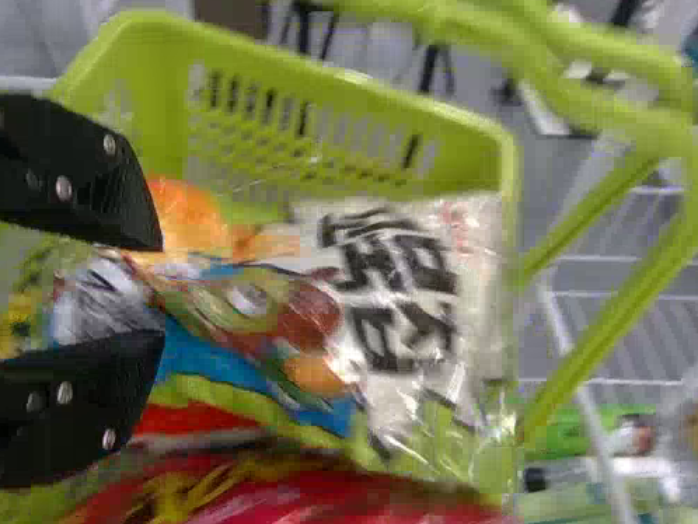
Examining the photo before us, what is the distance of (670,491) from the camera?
0.586m

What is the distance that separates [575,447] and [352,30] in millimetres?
2066

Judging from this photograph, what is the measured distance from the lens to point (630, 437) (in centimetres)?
61.7

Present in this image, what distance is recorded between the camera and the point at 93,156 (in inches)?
5.55

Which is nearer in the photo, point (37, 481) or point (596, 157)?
point (37, 481)

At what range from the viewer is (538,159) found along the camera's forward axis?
1864 mm

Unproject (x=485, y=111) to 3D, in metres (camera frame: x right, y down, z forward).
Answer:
(0.491, -0.542, 2.009)

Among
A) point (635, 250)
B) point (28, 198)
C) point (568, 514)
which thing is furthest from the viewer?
point (635, 250)

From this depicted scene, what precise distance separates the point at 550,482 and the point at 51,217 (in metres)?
0.612

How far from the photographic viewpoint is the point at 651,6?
2.990 m

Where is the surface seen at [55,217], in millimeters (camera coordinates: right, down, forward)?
(-72, -11, 136)

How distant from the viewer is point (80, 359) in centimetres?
14.1

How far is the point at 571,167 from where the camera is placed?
6.076ft

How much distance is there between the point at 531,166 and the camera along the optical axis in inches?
72.24

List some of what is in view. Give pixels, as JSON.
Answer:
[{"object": "orange bag", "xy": [185, 220]}]

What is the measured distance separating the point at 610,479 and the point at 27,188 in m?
0.376

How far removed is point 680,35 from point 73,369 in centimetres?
36.0
